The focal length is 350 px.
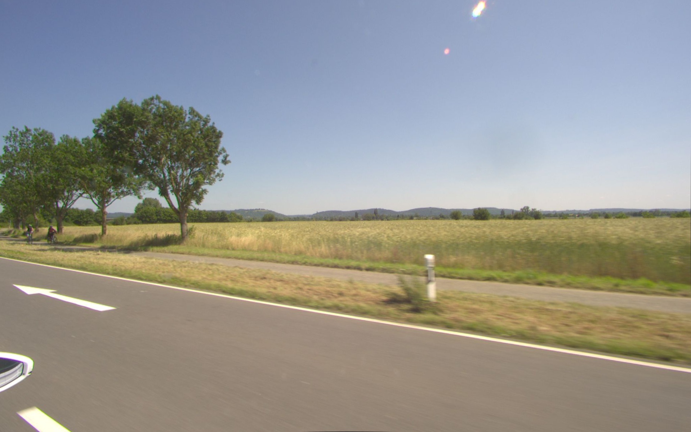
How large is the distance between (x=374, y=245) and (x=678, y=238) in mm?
10390

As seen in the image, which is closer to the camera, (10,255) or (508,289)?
(508,289)

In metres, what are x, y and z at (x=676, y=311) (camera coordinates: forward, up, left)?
(6.88, -1.79, -6.46)

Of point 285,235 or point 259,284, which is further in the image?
point 285,235

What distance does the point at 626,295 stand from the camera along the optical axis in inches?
337

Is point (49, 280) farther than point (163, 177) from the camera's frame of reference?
No

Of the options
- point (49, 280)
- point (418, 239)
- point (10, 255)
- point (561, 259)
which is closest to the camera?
point (49, 280)

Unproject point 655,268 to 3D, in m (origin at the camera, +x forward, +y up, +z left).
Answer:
(10.05, -1.43, -8.83)

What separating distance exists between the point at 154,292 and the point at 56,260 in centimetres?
974

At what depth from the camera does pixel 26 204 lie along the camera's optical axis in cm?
6097

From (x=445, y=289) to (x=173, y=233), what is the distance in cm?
2707

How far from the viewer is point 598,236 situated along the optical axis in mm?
10986

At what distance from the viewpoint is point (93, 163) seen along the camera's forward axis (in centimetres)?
3223

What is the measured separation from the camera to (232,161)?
26.6 metres

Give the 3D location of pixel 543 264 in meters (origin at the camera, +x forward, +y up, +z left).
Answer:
(11.73, -1.55, -6.59)

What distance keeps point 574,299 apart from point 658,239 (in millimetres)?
5796

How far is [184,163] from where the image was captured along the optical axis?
2249 cm

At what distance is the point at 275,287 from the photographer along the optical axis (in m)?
8.37

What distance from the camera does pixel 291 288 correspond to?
838cm

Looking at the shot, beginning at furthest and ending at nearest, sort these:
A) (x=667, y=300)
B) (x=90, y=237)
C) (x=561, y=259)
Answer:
(x=90, y=237) → (x=561, y=259) → (x=667, y=300)

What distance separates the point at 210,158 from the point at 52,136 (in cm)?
2727

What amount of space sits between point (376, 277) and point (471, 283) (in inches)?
111

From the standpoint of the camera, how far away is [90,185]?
33.4m
